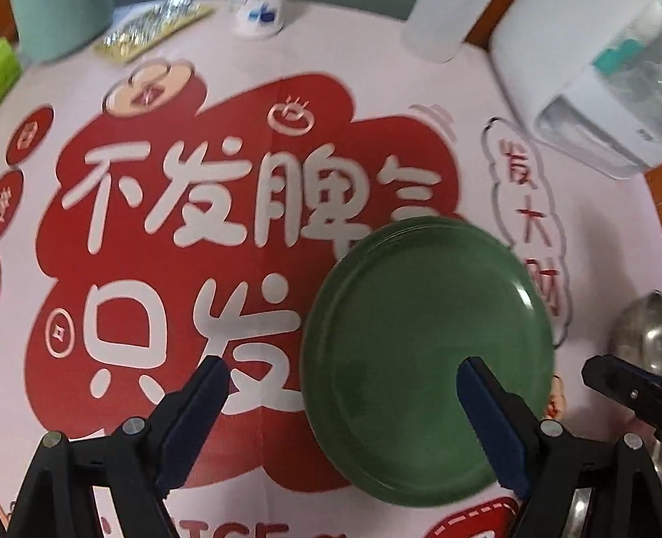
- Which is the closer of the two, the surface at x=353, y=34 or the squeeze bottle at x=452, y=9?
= squeeze bottle at x=452, y=9
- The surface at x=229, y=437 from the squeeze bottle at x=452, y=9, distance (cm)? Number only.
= 38.0
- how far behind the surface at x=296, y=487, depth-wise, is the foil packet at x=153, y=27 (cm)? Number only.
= 6.4
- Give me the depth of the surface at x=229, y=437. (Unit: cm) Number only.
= 15.2
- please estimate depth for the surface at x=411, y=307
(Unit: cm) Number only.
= 18.5
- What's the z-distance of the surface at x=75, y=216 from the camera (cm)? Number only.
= 16.3
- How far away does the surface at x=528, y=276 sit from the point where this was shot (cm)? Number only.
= 19.4
